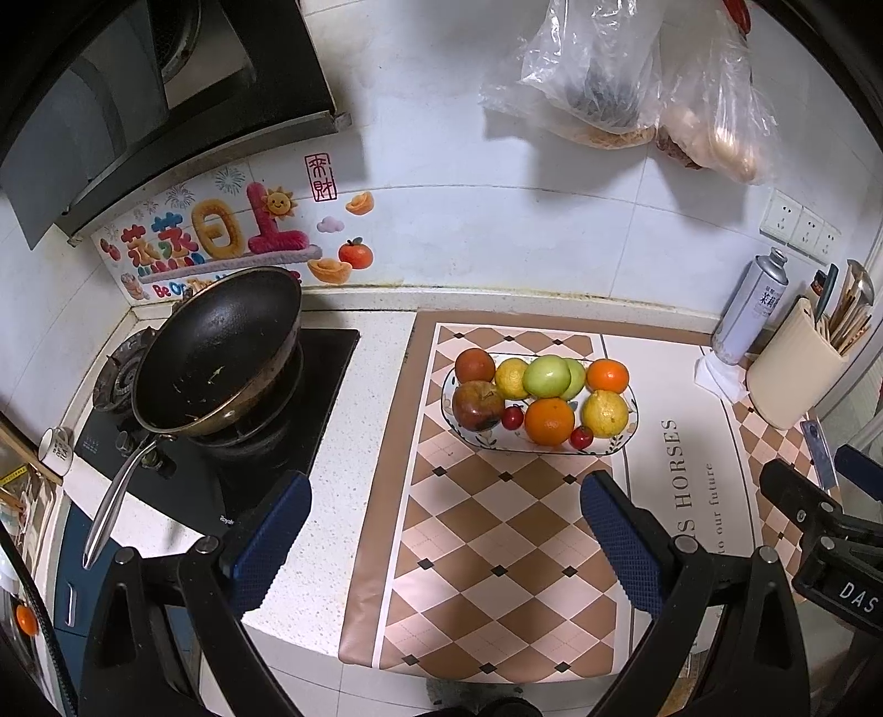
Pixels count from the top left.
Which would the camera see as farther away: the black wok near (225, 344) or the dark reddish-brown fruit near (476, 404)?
the black wok
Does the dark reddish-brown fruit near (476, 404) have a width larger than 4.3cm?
yes
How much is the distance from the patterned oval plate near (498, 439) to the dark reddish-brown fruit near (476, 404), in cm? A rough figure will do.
around 6cm
